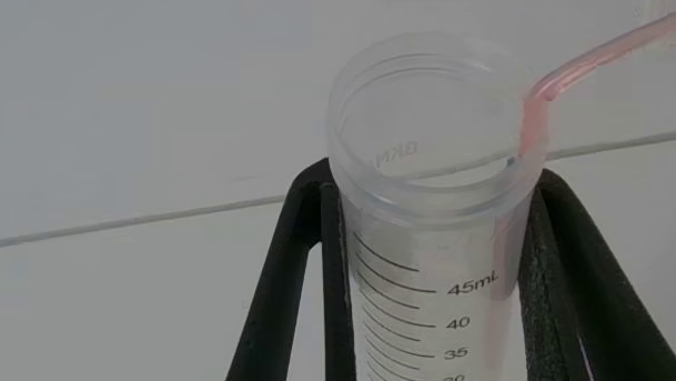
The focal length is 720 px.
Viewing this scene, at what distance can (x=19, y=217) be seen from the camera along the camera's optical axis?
0.465 m

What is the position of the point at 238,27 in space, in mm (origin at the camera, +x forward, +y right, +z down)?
(511, -69, -114)

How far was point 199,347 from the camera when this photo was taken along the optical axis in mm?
394

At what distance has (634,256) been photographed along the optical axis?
1.190ft

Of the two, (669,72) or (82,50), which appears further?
(82,50)

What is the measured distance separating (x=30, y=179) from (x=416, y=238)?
16.75 inches

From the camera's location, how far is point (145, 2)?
0.543 metres

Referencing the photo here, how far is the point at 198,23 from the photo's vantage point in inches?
20.47

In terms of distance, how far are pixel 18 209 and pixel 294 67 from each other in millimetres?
200

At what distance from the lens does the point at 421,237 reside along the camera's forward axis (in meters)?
0.111

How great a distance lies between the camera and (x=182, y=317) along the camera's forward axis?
406 mm

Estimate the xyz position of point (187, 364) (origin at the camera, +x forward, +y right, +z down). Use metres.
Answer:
(0.390, -0.081, 0.095)

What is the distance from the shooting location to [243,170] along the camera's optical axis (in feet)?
1.464

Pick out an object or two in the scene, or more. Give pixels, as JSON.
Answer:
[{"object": "test tube", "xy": [429, 317]}]

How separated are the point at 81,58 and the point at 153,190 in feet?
0.454

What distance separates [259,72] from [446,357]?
0.378m

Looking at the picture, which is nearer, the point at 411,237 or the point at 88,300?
the point at 411,237

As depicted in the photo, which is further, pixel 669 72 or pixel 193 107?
pixel 193 107
